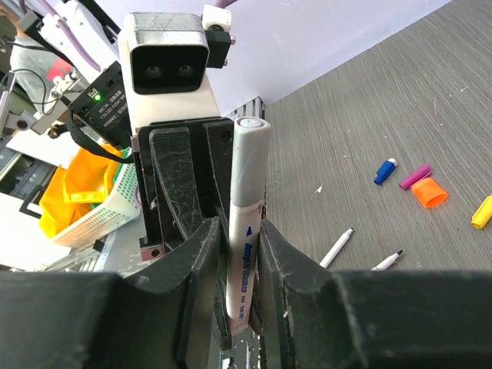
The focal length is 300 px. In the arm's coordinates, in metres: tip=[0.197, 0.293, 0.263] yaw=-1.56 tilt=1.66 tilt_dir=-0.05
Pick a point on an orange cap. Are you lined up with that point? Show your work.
Orange cap: pixel (427, 191)
Going straight down, the gripper lands at: (378, 360)
Offset right in the picture ≈ 0.115 m
Offset up in the picture ≈ 0.155 m
Picture right, in the arm's axes = (cos(yaw), sin(yaw)) = (cos(-1.56), sin(-1.56)) = (0.011, -1.000)
Picture up, in the arm's axes = (-sin(yaw), cos(yaw)) = (1.000, 0.011)
Move = offset right * picture right + offset up * picture up = 0.115 * (0.011, -1.000) + 0.155 * (1.000, 0.011) = (0.156, -0.113) m
Target = tip + move = (0.197, 0.293) + (0.156, -0.113) = (0.353, 0.180) m
Distance to move = sqrt(0.156^2 + (-0.113)^2) = 0.193 m
Lined up (within 0.02 m)? 0.193 >= 0.02, so no
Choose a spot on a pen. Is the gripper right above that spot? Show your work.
Pen: pixel (335, 249)
Going straight down, the gripper lands at: (378, 360)
Offset right in the picture ≈ -0.012 m
Offset up in the picture ≈ 0.133 m
Picture right, in the arm's axes = (cos(yaw), sin(yaw)) = (cos(-1.56), sin(-1.56)) = (0.011, -1.000)
Picture up, in the arm's axes = (-sin(yaw), cos(yaw)) = (1.000, 0.011)
Move = offset right * picture right + offset up * picture up = -0.012 * (0.011, -1.000) + 0.133 * (1.000, 0.011) = (0.133, 0.013) m
Target = tip + move = (0.197, 0.293) + (0.133, 0.013) = (0.330, 0.306) m
Distance to move = sqrt(0.133^2 + 0.013^2) = 0.134 m
Lined up (within 0.02 m)? 0.134 >= 0.02, so no
